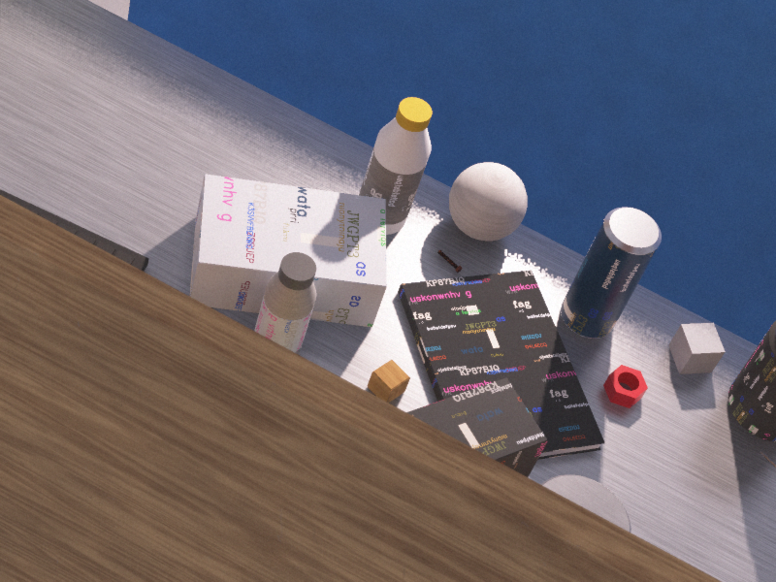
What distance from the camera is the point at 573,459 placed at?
4.658ft

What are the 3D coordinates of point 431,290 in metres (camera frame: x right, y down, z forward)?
(0.039, 0.000, 1.485)

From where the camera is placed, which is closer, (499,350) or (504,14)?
(499,350)

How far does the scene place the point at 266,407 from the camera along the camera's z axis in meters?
0.737

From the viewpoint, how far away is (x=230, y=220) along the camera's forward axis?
1419 millimetres

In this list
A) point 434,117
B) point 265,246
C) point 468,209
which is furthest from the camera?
point 434,117

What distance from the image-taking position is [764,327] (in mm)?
2025

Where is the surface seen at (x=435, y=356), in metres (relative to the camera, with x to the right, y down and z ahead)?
(0.042, 0.058, 1.440)

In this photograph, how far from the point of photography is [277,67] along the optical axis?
209.3 centimetres

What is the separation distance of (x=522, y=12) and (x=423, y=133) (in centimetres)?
47.0

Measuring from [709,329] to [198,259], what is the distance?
18.82 inches

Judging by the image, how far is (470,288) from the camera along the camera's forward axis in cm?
149.7

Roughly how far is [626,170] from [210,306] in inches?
27.64

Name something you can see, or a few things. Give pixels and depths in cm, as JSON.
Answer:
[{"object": "cube", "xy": [388, 381], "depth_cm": 139.7}, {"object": "can", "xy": [610, 272], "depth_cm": 143.0}]

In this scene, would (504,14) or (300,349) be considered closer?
(300,349)

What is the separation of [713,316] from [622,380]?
23.82 inches

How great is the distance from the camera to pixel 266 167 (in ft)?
5.081

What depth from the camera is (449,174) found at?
2086 mm
